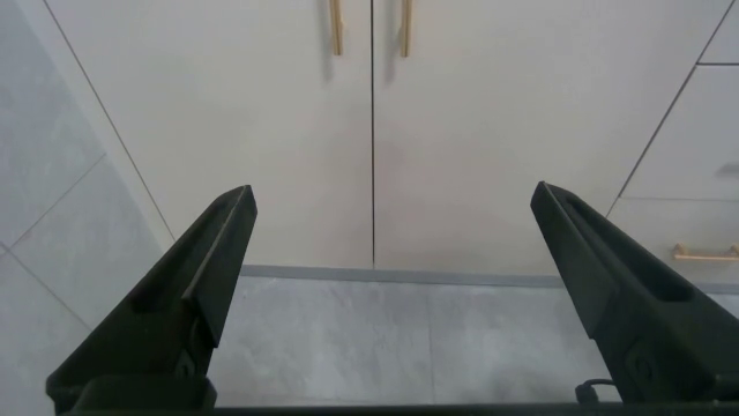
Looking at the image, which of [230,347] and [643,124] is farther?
[230,347]

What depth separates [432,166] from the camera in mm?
585

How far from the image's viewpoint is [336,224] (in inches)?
27.10

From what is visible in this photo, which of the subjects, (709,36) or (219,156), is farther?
(219,156)

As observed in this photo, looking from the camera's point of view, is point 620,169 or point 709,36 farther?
point 620,169

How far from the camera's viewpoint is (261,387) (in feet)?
2.439

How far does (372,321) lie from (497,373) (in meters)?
0.277

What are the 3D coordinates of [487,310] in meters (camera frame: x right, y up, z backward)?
(0.267, -0.224, -0.839)

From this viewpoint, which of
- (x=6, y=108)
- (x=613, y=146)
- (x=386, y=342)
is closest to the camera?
(x=6, y=108)

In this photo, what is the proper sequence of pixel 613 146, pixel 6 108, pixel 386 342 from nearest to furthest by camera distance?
pixel 6 108 < pixel 613 146 < pixel 386 342

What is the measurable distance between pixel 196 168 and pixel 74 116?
0.172m

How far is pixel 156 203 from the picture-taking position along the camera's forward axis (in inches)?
25.98

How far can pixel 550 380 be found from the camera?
2.403 feet

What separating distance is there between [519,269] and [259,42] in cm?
63.9

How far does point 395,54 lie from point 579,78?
0.239m

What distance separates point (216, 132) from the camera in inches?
21.72

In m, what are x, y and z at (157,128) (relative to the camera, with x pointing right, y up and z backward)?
(-0.315, 0.121, -0.550)

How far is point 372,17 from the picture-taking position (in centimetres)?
43.3

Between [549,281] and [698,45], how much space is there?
0.552 meters

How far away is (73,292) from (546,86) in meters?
0.715

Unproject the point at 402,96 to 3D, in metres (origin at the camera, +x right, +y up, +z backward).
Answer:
(0.044, 0.154, -0.502)

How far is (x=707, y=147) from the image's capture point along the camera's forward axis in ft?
1.794

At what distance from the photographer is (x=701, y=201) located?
0.627 metres
